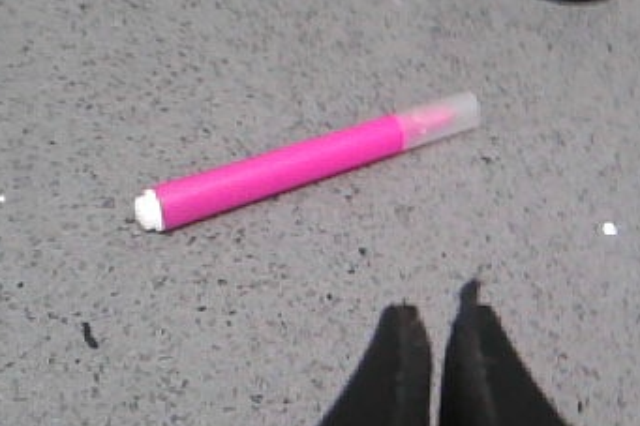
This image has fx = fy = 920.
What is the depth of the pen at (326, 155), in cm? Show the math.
Actual span ≈ 13.4 cm
Edge pixels: (136, 216), (480, 107)
Span in the image = √((480 − 136)² + (216 − 107)²) = 361 px
Distance = focal length × actual span / span in the image = 920 × 13.4 / 361 = 34.1 cm
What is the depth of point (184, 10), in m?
0.369
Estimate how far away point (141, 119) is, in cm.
33.4
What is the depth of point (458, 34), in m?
0.397
